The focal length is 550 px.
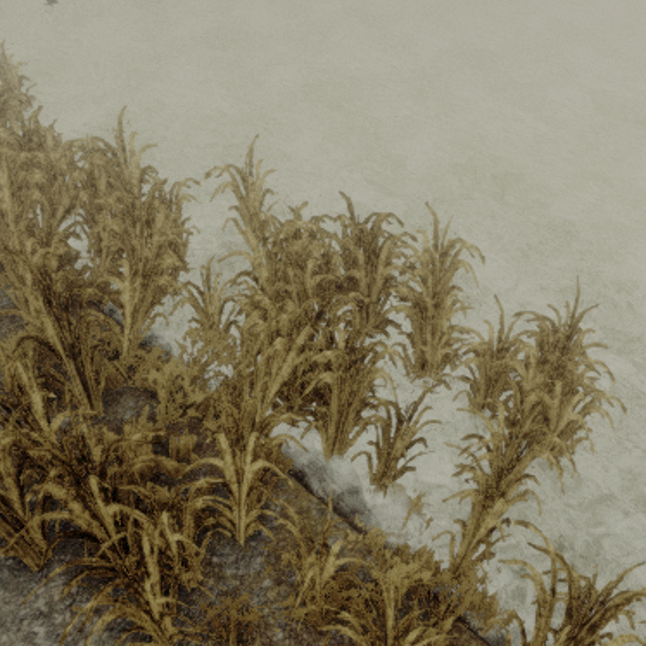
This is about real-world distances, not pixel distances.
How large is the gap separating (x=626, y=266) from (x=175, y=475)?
7.39 m

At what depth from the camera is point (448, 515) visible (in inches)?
216

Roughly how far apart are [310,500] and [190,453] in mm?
1211

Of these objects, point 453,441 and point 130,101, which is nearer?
point 453,441

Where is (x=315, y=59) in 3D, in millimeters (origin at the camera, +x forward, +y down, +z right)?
(16196, -7791, -159)

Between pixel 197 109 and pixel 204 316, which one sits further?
pixel 197 109

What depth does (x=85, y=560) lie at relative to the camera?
4.22 metres

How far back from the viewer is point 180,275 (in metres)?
8.41

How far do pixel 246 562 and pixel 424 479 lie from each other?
6.51ft

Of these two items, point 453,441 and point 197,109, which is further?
point 197,109

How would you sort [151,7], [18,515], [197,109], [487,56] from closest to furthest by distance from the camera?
1. [18,515]
2. [197,109]
3. [487,56]
4. [151,7]

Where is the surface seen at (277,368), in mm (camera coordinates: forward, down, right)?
(5379, 425, -399)

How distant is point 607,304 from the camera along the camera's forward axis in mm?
7779

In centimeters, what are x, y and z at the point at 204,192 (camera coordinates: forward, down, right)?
(1036, -239, -208)

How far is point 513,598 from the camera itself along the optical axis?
4.84m

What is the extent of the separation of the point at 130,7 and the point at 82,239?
1562 centimetres

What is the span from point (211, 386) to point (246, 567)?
2.36 meters

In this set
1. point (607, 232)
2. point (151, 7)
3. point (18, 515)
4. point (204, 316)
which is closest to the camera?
point (18, 515)

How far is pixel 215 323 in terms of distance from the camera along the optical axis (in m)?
6.57

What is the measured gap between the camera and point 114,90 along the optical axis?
46.3 ft

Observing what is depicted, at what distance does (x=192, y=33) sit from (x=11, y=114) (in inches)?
385

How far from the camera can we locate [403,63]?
1613cm

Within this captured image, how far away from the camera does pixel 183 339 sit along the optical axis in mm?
6756
